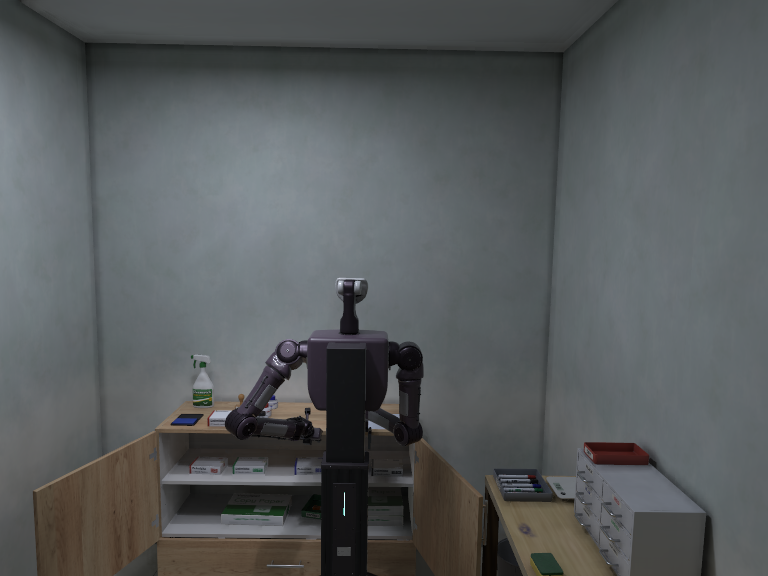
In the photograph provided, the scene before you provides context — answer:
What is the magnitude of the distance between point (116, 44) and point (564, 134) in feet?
7.333

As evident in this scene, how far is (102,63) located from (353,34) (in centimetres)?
125.9

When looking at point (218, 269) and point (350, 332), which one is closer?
point (350, 332)

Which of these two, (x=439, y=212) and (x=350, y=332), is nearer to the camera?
(x=350, y=332)

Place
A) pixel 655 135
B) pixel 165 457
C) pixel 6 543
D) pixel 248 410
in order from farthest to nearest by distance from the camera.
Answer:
pixel 165 457 > pixel 6 543 > pixel 248 410 > pixel 655 135

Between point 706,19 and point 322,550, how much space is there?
2026 mm

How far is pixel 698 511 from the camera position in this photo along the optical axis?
4.798ft

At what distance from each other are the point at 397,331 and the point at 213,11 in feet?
5.511

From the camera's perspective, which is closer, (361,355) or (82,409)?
(361,355)

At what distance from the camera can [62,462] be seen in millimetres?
2539

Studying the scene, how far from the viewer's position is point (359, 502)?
1878 mm

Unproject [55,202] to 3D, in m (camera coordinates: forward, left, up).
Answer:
(2.451, 1.474, 0.384)

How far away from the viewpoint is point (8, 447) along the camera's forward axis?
2164 mm

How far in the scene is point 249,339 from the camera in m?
2.845

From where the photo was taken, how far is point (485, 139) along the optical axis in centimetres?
274.2

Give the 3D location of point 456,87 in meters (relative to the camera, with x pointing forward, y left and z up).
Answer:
(2.713, -0.360, 0.996)

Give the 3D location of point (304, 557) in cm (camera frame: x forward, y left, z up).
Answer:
(253.2, 36.8, -124.9)

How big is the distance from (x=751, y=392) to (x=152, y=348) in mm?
2592

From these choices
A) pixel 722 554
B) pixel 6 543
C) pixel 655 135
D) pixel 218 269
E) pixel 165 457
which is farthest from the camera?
pixel 218 269

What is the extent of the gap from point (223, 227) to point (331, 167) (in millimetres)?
628

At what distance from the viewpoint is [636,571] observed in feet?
4.834

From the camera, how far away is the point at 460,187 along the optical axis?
9.080 feet

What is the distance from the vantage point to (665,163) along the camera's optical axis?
1717mm
